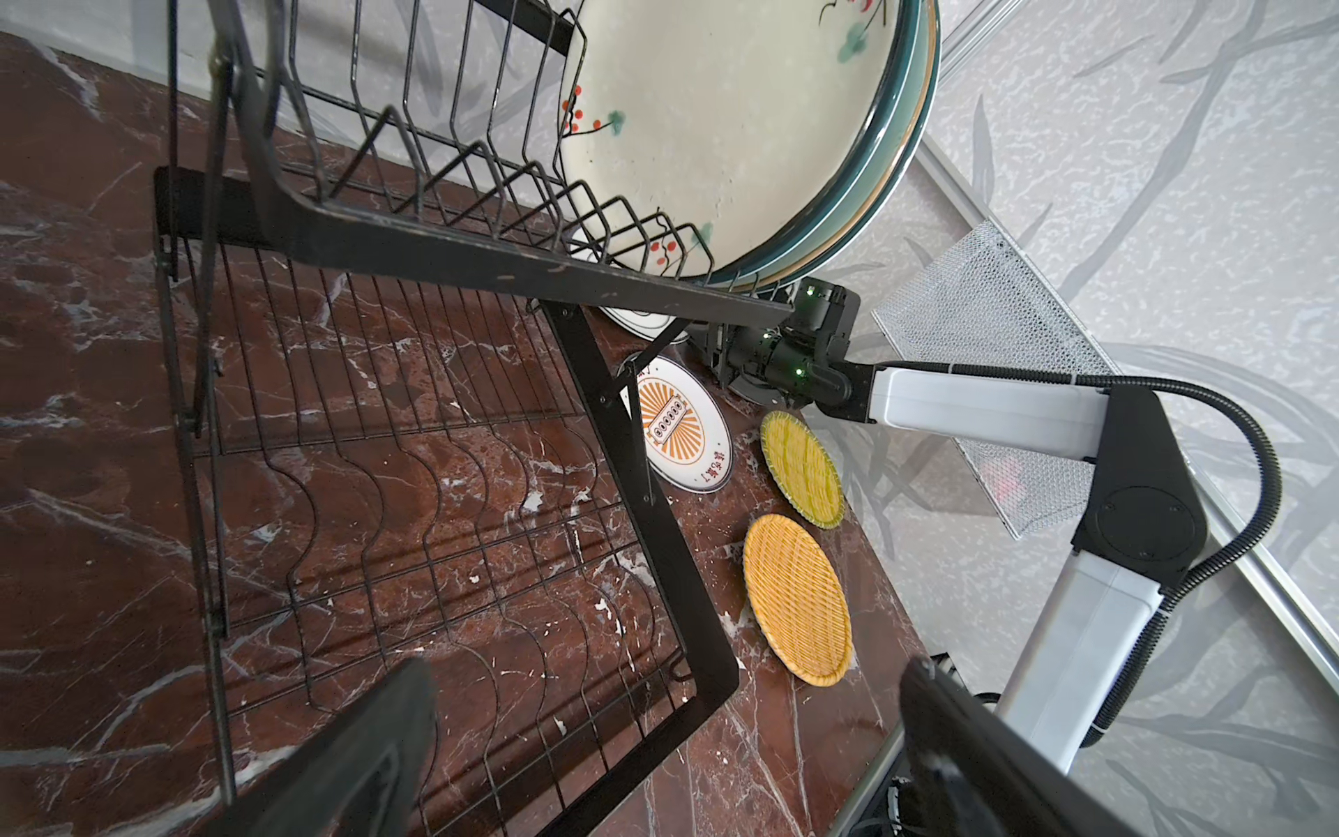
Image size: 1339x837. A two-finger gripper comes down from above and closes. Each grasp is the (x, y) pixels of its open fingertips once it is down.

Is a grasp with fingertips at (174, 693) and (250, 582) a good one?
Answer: No

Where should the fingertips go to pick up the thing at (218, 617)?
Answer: [[139, 650], [280, 619]]

